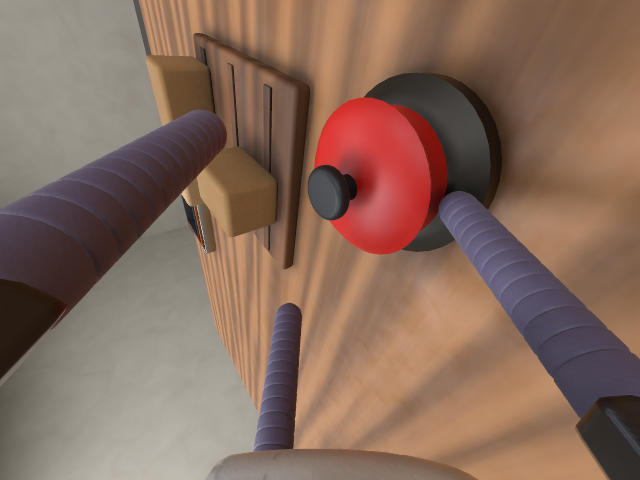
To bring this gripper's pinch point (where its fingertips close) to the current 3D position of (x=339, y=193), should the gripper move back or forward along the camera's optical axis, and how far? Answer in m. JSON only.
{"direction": "back", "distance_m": 0.018}

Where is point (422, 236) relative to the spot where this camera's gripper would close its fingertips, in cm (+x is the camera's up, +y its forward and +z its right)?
(-0.5, 1.5, 6.0)

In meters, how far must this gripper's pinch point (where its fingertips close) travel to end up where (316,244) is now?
0.155

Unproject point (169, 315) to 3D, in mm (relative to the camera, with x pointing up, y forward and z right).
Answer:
(-1394, 4937, -2779)

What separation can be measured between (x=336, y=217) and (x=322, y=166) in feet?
0.083

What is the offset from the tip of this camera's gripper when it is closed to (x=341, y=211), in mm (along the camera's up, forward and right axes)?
(6, -13, 11)

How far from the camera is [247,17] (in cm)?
26.0

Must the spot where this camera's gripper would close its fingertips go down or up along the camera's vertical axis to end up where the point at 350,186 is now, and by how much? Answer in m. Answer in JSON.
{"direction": "up", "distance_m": 0.020}

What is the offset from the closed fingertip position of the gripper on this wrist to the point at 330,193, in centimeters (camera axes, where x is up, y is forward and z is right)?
(1.5, -1.4, 0.5)

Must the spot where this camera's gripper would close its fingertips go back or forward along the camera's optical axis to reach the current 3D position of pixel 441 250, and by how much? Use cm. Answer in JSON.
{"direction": "forward", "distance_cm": 3.1}

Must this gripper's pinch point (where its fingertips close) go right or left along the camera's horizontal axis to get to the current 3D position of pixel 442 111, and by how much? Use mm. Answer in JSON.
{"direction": "right", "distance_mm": 58}

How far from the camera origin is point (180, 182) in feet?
0.233

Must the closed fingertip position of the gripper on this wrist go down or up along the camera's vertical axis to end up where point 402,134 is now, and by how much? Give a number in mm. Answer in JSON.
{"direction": "up", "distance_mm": 38}

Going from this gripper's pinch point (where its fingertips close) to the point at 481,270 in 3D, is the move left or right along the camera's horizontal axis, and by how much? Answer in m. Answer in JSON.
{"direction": "right", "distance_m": 0.057}

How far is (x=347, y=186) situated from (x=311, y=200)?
2.5cm

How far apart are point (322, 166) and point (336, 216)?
0.082 feet

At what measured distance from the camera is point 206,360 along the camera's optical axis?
4.442 m

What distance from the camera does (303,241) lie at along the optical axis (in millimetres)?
317

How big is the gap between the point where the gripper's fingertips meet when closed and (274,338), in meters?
0.069

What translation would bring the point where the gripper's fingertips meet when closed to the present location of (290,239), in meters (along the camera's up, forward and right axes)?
(-0.007, 0.180, -0.035)
